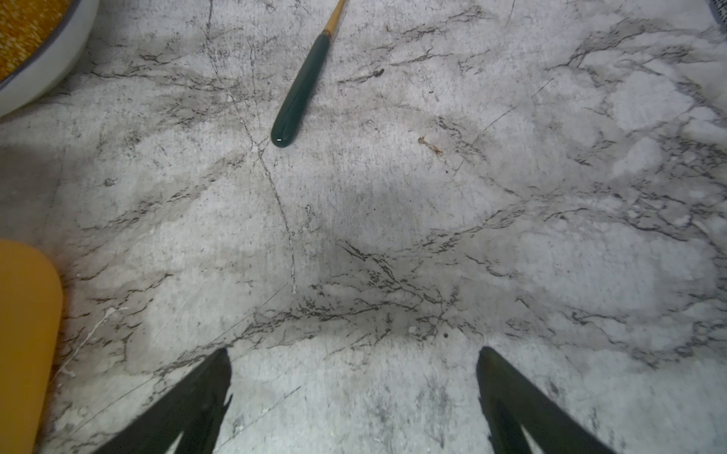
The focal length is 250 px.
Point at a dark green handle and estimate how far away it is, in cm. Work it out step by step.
Pixel: (289, 118)
Endpoints: (277, 146), (324, 33)
Apparent size = √((324 − 277)² + (146 − 33)²) = 122 px
Real size ≈ 8.7 cm
Depth = focal length × real size ÷ apparent size = 250 × 8.7 ÷ 122 = 17.8 cm
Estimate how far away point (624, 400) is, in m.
0.142
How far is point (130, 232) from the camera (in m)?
0.163
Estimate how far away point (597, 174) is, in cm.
17.0
